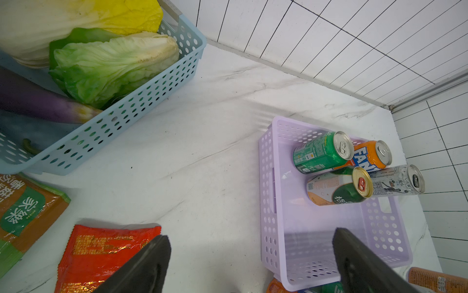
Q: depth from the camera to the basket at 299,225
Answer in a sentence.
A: In this image, the depth of the basket at 299,225 is roughly 35.2 centimetres.
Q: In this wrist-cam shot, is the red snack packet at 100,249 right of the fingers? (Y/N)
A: N.
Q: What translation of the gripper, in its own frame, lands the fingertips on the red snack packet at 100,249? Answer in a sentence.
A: The hand-frame displacement from the fingertips to the red snack packet at 100,249 is 17.7 centimetres left, 11.1 centimetres down and 6.6 centimetres forward.
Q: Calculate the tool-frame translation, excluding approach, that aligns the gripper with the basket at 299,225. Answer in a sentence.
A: The alignment correction needed for the basket at 299,225 in the gripper frame is 12.4 centimetres right and 21.1 centimetres down.
